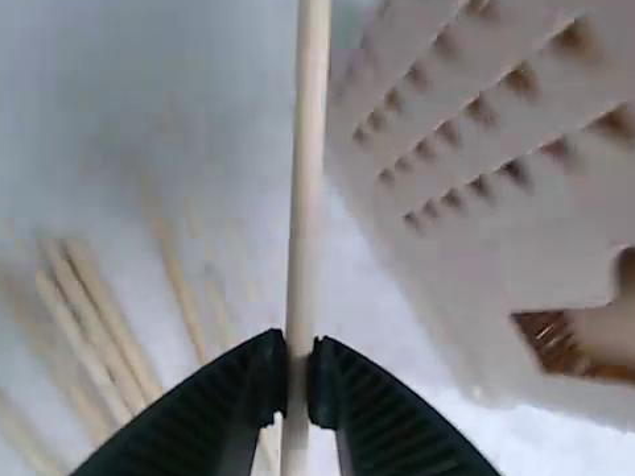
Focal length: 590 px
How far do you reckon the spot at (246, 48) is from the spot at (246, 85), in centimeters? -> Roughly 1.3 cm in a straight line.
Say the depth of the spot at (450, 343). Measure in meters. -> The spot at (450, 343) sits about 0.222 m away.
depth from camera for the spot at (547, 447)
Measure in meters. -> The spot at (547, 447) sits about 0.230 m away.
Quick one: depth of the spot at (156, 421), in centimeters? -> I'd say 10.1 cm.
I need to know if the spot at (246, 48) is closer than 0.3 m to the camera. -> Yes
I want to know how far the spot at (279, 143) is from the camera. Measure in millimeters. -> Roughly 214 mm.
